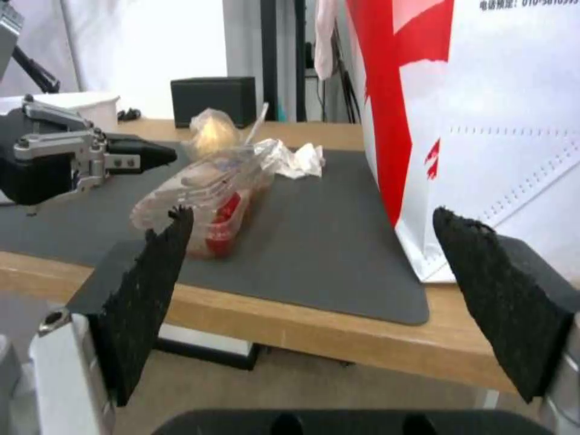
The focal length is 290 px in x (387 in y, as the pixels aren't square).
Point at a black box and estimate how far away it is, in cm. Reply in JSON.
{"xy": [228, 94], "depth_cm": 76.3}
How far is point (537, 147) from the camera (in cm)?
20.4
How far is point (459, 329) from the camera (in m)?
0.216
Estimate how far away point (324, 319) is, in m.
0.228
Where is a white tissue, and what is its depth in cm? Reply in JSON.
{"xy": [301, 164], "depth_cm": 46.5}
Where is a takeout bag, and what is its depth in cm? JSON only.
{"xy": [468, 83], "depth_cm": 20.4}
